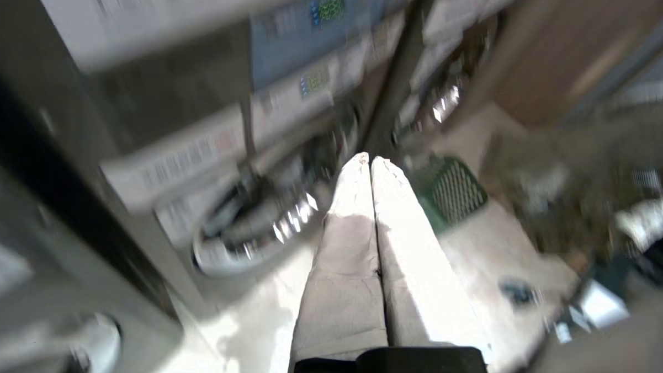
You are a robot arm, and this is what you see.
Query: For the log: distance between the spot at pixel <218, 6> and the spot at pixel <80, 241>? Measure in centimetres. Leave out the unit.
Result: 38.2
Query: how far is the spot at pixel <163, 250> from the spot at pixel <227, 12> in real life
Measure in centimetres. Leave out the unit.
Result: 44.5
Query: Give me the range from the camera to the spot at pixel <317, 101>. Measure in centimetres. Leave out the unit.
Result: 71.9
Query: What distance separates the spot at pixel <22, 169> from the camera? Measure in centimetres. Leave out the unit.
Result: 40.8
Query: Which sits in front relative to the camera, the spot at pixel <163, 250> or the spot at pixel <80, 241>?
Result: spot at pixel <80, 241>
